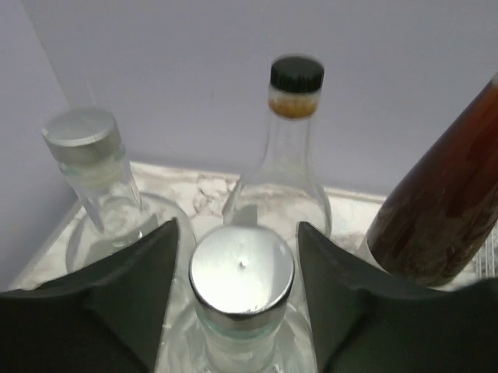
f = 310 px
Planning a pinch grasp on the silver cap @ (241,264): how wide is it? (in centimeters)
That'd be about 3.1 centimeters.
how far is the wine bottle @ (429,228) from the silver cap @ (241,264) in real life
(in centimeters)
Looks like 16.8 centimeters.
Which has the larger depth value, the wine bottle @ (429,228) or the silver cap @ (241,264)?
The wine bottle is further away.
